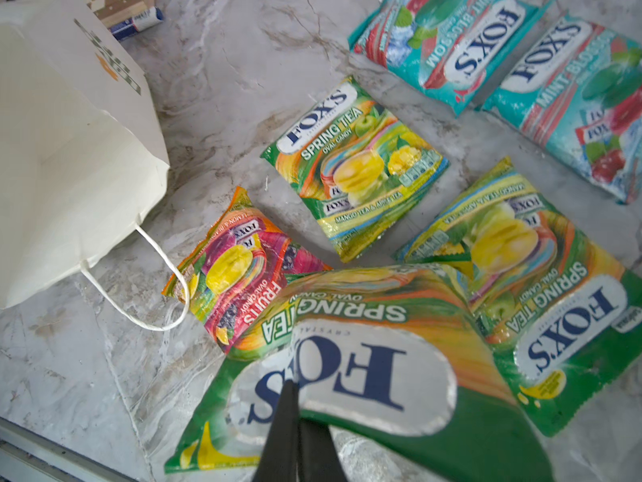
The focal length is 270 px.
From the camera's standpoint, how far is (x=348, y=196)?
26.6 cm

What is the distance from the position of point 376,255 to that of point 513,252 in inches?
4.21

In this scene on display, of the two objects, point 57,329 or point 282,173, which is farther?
point 57,329

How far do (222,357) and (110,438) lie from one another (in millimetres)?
146

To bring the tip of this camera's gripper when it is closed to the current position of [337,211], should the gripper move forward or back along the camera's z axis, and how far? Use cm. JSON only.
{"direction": "forward", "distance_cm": 16.5}

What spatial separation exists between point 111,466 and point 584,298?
0.450 meters

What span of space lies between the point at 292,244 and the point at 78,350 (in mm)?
286

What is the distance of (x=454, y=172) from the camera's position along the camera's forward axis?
0.921 ft

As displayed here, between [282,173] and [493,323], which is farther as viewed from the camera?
[282,173]

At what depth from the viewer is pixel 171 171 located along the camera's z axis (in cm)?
33.6

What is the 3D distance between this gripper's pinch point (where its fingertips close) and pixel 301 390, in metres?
0.014

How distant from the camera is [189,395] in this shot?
26.6cm

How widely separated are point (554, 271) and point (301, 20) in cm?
39.2

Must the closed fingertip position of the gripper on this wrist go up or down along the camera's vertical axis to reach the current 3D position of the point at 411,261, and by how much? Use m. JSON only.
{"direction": "up", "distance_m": 0.033}

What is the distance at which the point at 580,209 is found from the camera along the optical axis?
257mm

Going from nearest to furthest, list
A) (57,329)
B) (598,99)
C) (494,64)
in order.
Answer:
(598,99) → (494,64) → (57,329)

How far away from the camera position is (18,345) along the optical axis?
0.309 metres

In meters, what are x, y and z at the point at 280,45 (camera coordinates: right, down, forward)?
(-0.057, -0.246, 0.358)

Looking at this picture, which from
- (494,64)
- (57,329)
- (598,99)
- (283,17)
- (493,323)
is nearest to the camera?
(493,323)

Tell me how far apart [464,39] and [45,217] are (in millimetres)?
490

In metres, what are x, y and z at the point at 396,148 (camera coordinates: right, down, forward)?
(0.072, -0.084, 0.269)

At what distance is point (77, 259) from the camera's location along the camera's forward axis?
248 mm

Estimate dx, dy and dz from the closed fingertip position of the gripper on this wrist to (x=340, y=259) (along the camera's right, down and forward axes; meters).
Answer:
(0.026, -0.034, 0.159)

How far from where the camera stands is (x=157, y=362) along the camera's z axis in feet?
0.914

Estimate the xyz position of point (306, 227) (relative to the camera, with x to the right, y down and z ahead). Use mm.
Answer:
(-17, -14, 291)

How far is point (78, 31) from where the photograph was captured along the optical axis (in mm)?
220
